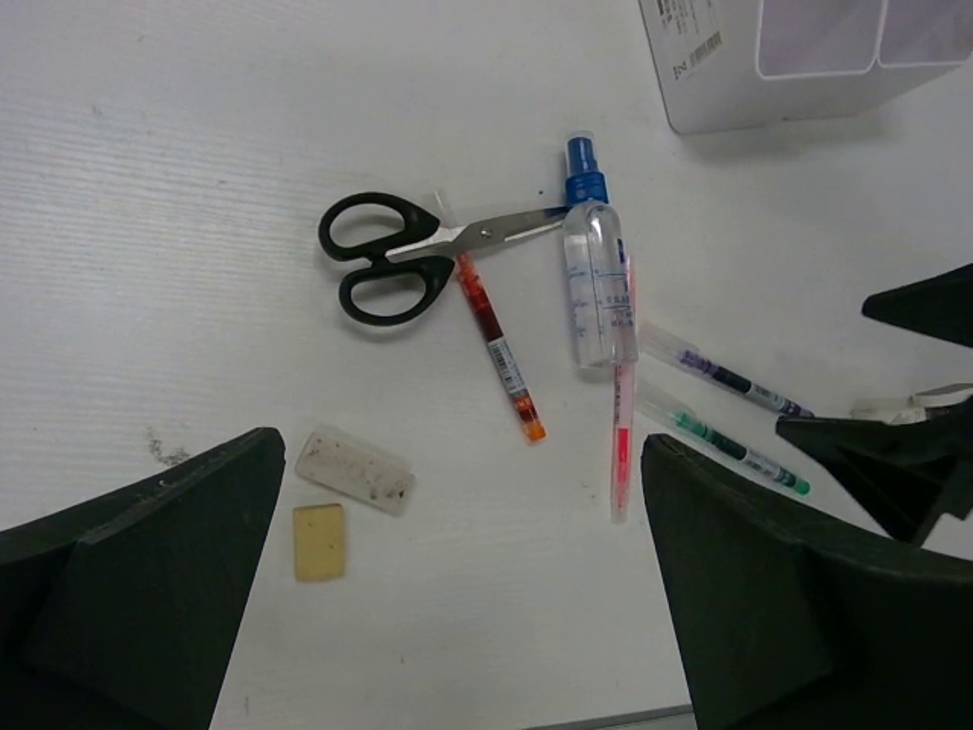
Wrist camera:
Q: pointing line of jaws within 0.045 metres of the blue cap at pixel (586, 181)
(Y/N)
A: N
Q: State whether the black-handled scissors at pixel (423, 234) appears left or right of the gripper.
A: left
Q: How far to go forward till I'm level with the black-handled scissors at pixel (423, 234), in m? Just the number.
A: 0.158
Q: How far ahead of the fingertips, in the direction they point, is the blue cap at pixel (586, 181), in m? Just the number.
A: 0.205
Q: Does the barcode at pixel (502, 356) appear on the left or right relative to the tool tip?
A: right
Q: In the direction the gripper is pointing, how far off is the barcode at pixel (502, 356), in m? Just the number.
A: 0.124
